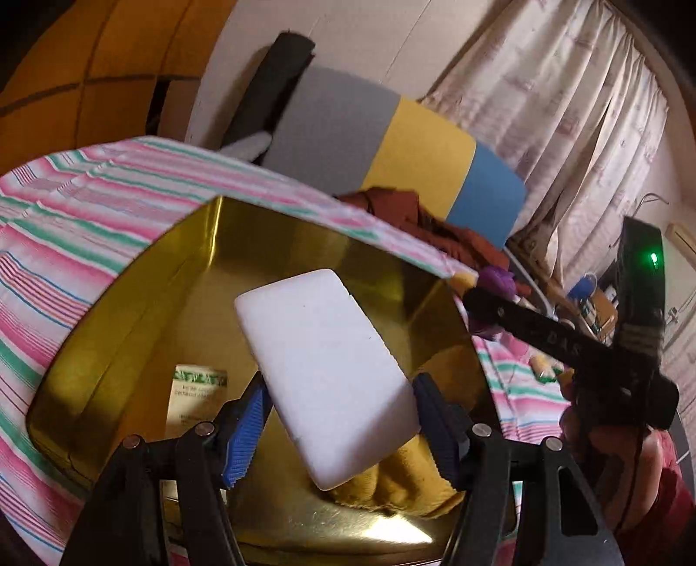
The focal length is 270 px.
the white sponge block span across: 5.4 cm.
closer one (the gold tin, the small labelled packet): The small labelled packet.
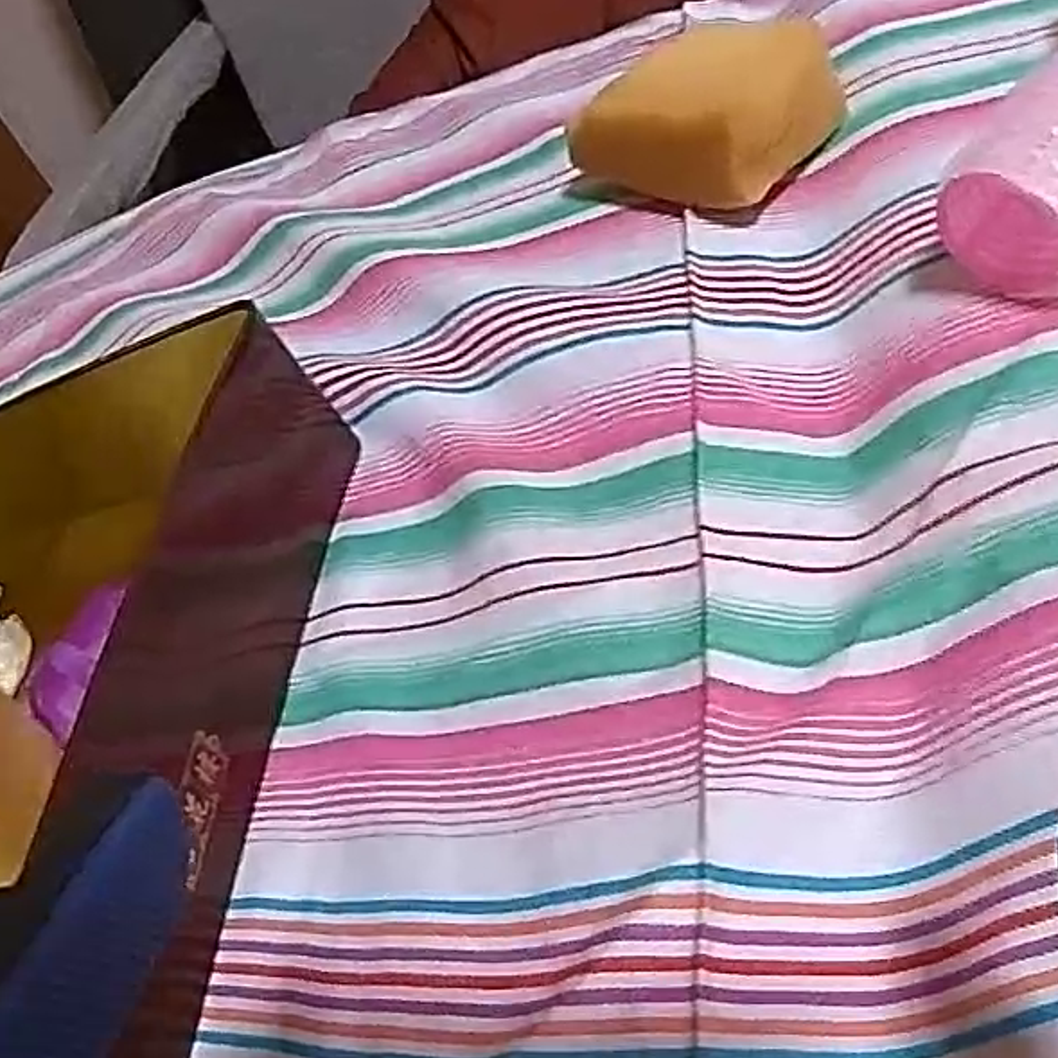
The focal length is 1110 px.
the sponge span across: 7.8 cm.
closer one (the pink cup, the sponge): The pink cup.
